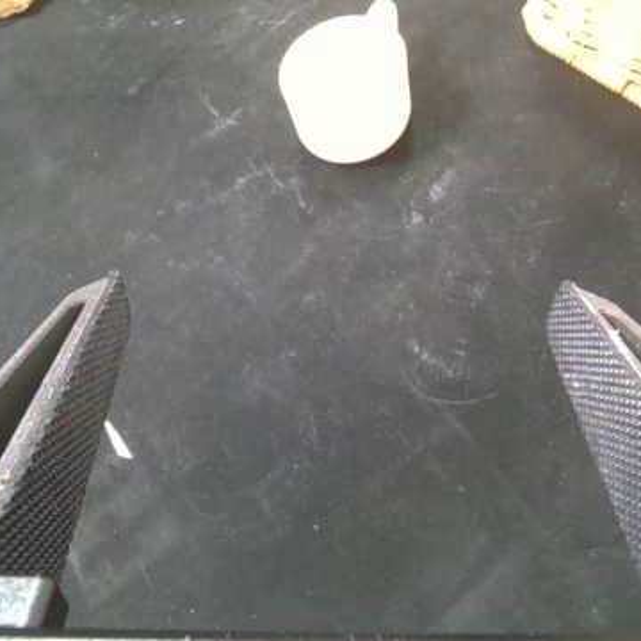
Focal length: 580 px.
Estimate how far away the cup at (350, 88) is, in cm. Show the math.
Physical span ≈ 5.4 cm
Edge pixels: (289, 112), (407, 67)
Apparent span = sqrt((407 - 289)^2 + (112 - 67)^2) = 126 px
Distance from the camera = focal length * physical span / apparent span = 580 * 5.4 / 126 = 24.9 cm
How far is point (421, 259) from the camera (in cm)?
24.9
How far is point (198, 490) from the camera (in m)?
0.24
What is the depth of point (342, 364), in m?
0.24
